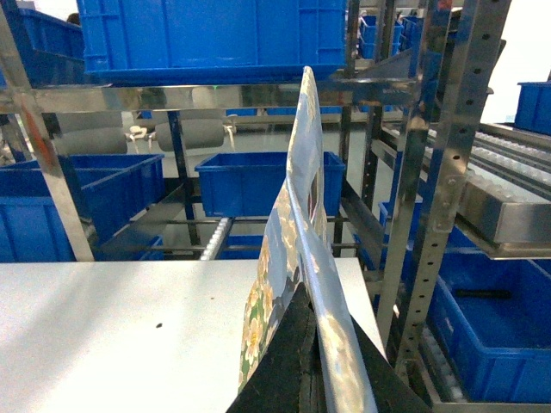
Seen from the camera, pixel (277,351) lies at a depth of 69 mm.
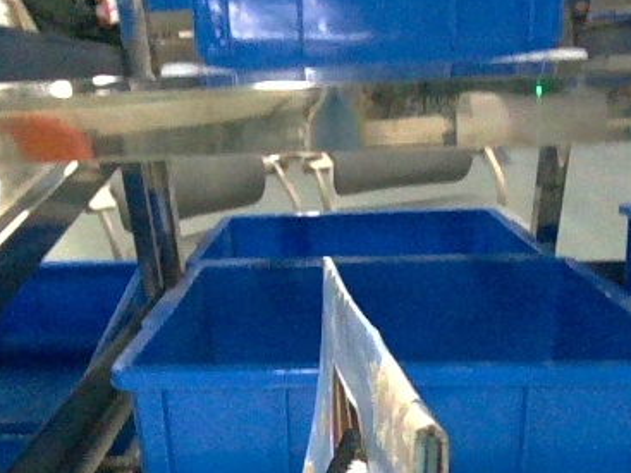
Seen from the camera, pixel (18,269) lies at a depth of 728 mm.
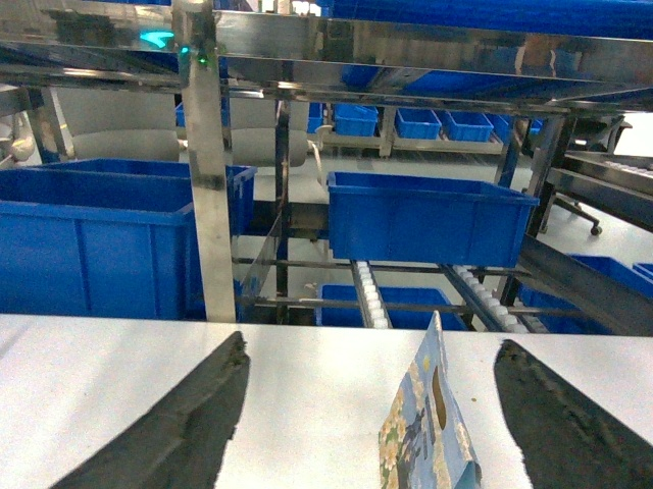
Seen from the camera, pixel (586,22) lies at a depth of 376 mm.
